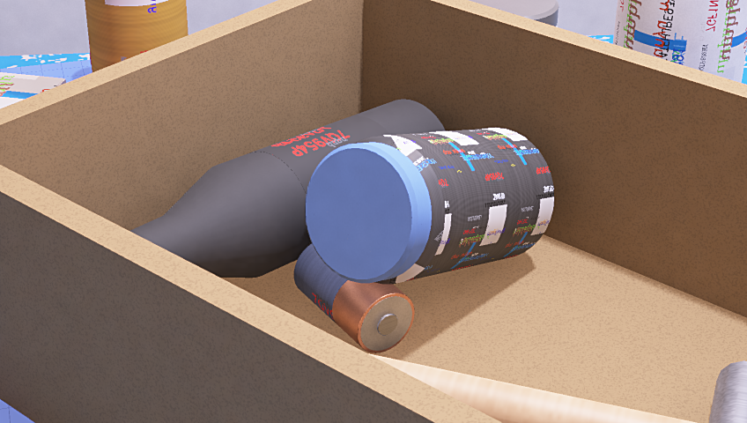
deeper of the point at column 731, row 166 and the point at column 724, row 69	the point at column 724, row 69
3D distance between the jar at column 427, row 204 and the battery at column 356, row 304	6.6 centimeters
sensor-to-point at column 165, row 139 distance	67.6 centimeters
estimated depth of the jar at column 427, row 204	60.0 centimeters
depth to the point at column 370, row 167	60.4 centimeters
